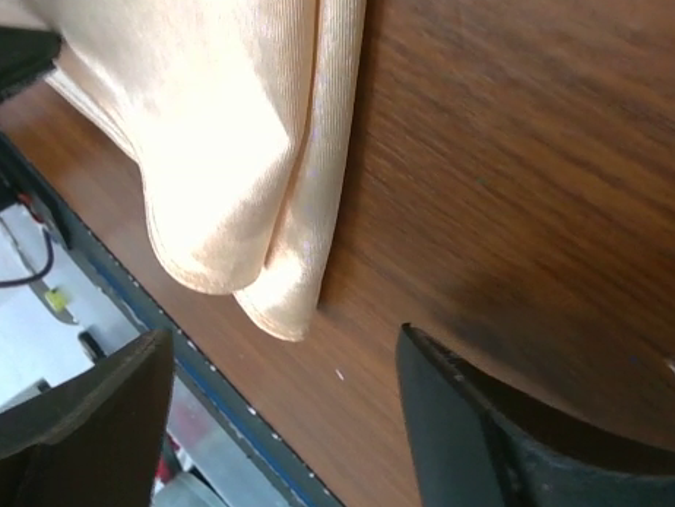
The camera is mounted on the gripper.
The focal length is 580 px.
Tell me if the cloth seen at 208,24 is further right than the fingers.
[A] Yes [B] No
[B]
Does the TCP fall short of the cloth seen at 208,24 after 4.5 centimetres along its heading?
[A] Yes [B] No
[A]
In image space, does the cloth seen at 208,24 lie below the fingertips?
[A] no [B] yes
[A]
